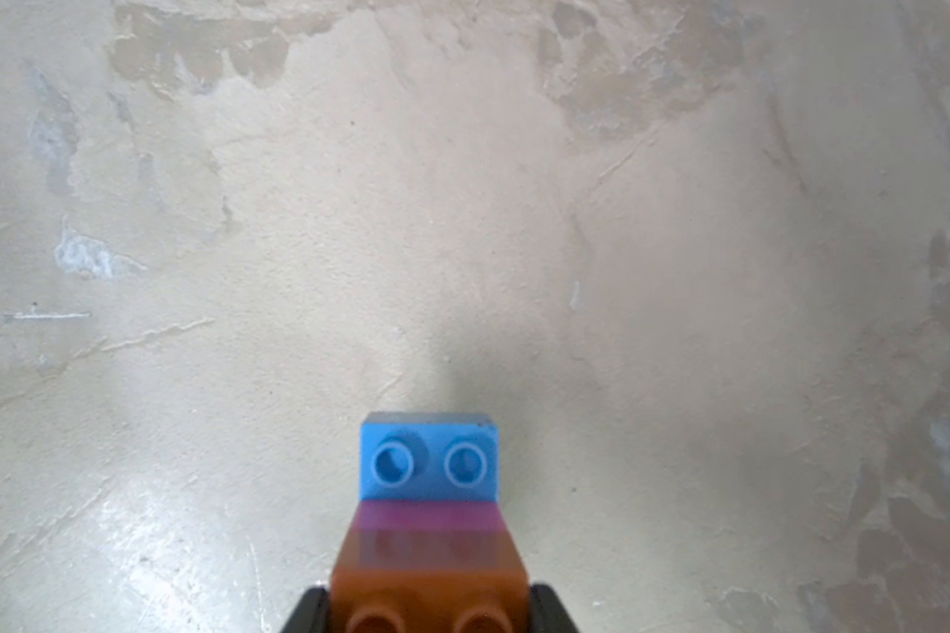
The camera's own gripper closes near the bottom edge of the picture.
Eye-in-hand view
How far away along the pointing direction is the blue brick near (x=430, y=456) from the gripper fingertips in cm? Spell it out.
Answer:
three centimetres
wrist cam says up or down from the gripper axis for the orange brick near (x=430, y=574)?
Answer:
up
